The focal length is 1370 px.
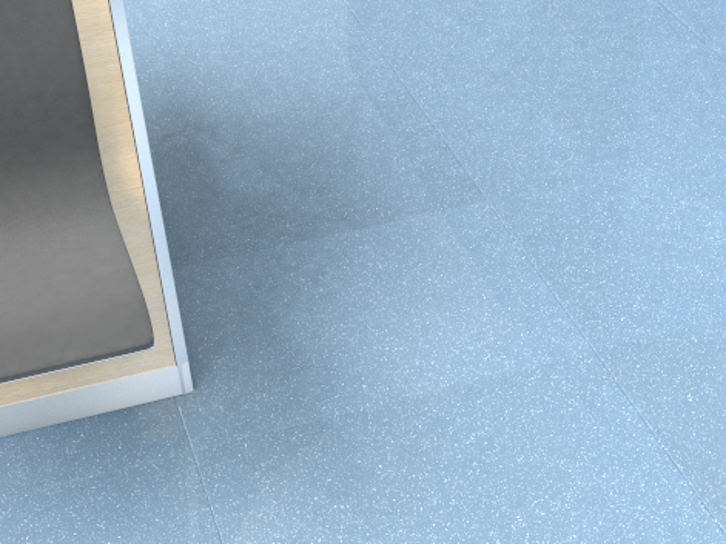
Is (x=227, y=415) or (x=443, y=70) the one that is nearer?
(x=227, y=415)

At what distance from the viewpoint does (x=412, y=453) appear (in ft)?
7.46

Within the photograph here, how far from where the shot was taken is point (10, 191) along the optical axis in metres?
2.16

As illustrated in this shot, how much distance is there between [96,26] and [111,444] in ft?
2.29

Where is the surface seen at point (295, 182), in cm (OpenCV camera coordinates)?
(-14, -19, 289)

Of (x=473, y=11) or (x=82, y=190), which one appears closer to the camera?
(x=82, y=190)

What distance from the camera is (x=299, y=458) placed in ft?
7.44

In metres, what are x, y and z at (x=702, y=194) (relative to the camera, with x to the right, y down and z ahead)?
(0.69, -0.16, 2.82)

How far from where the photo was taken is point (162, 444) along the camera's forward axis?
2297mm

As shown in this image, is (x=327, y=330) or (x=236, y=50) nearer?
(x=327, y=330)

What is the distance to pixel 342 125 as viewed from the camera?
3.06m

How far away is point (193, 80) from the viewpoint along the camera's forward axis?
3228 millimetres

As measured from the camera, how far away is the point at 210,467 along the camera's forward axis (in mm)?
2254

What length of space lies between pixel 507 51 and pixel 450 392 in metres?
1.19

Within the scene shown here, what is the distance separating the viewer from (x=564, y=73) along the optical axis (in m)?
3.22

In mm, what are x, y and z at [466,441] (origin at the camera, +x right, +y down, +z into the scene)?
(171, 282, 2292)

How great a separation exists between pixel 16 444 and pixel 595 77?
1.62m

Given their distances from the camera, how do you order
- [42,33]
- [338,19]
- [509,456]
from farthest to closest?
[338,19] > [509,456] > [42,33]

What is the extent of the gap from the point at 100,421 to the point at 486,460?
660 mm

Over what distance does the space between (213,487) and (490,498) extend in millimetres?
447

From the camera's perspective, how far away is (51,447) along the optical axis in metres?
2.29

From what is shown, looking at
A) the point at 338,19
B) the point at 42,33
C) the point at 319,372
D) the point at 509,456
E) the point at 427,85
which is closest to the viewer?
the point at 42,33

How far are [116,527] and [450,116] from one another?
4.36ft
